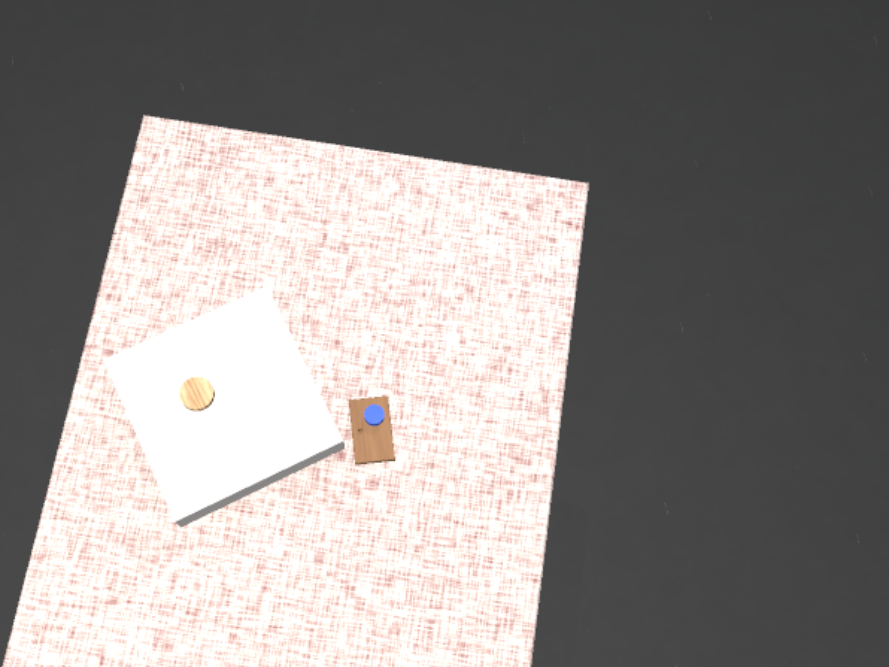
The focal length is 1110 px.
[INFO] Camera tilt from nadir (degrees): 19 degrees
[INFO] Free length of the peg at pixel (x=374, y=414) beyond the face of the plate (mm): 9mm
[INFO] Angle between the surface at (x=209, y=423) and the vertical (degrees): 90 degrees
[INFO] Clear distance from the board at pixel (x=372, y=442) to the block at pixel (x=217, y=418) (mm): 9mm
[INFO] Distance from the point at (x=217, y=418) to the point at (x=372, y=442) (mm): 158mm
